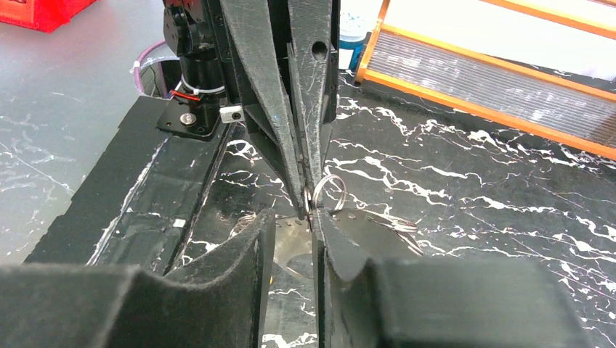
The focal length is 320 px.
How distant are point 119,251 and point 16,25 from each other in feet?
1.44

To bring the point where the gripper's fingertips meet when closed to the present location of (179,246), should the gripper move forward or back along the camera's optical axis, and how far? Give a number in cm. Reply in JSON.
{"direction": "forward", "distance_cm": 15.7}

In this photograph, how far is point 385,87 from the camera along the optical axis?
0.52m

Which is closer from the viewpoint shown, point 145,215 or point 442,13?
point 145,215

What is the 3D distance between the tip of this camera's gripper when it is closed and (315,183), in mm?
19

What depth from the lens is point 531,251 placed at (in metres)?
0.36

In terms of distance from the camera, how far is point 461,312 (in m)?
0.03

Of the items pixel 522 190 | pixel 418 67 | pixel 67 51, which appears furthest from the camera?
pixel 418 67

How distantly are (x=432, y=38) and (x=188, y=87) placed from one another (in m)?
0.48

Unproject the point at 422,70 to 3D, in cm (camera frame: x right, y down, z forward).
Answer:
(20.0, -18.7, 55.0)

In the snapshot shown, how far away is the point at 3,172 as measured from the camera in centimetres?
32.4

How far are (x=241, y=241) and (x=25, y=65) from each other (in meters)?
0.52

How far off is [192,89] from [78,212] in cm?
19.9

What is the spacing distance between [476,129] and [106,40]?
0.59 m

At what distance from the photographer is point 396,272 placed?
0.04 meters

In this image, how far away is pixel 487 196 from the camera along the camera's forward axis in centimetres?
40.3

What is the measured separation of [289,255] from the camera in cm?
31.0

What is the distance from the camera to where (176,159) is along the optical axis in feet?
1.21

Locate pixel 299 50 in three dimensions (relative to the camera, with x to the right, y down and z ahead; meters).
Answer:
(-0.004, -0.061, 0.151)

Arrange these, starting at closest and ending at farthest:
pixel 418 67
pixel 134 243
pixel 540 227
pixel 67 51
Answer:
pixel 134 243
pixel 540 227
pixel 67 51
pixel 418 67

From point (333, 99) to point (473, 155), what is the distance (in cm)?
32.8

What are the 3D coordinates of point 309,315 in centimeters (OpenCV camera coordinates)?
(0.0, 12.5, 28.4)

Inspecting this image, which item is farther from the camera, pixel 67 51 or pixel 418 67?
pixel 418 67

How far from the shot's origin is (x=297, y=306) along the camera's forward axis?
0.29m

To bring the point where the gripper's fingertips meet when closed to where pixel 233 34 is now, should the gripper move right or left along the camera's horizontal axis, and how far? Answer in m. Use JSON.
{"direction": "left", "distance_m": 0.027}

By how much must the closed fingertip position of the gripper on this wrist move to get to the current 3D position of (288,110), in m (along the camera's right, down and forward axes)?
(-0.002, -0.050, 0.006)

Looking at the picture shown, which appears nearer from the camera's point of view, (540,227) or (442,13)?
(540,227)
